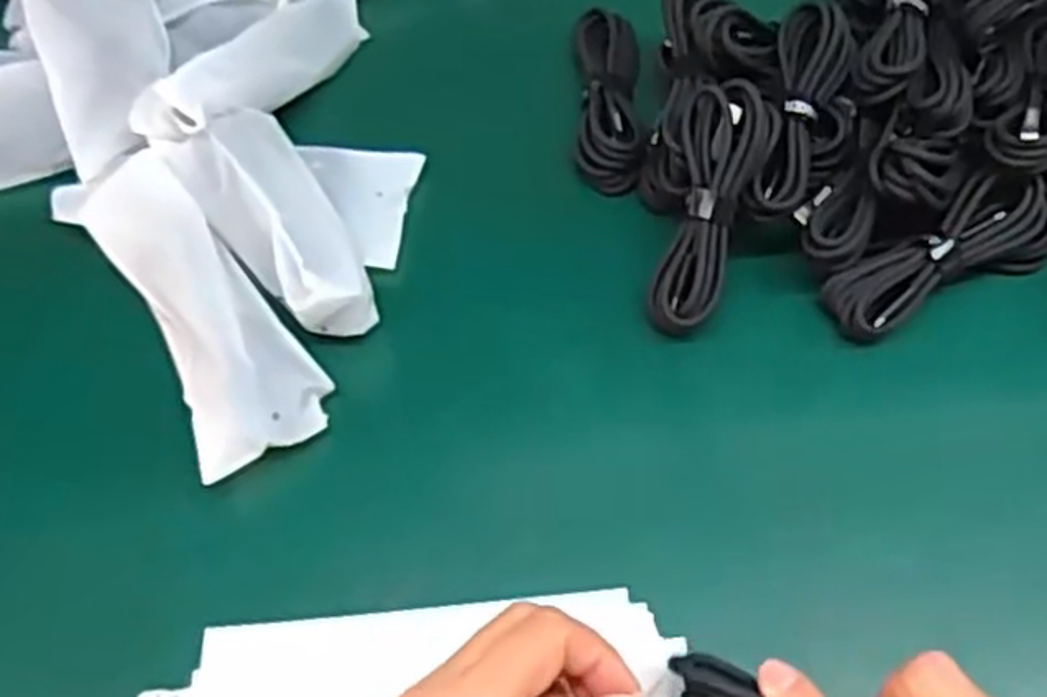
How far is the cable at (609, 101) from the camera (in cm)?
52.3
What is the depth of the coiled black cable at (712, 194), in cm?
45.6
